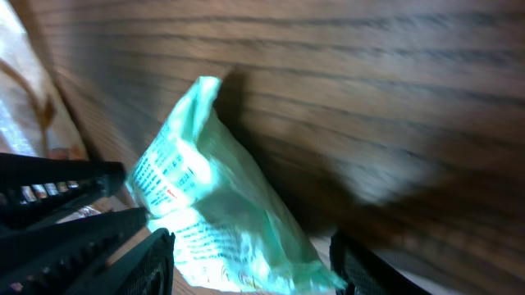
### How far must I translate sideways so my jaws align with the bag at pixel column 244, row 251, in millimeters?
Left by 5 millimetres.

### what is distance of the bag at pixel column 244, row 251 to the camera
[A] 96 millimetres
[B] 44 millimetres
[A]

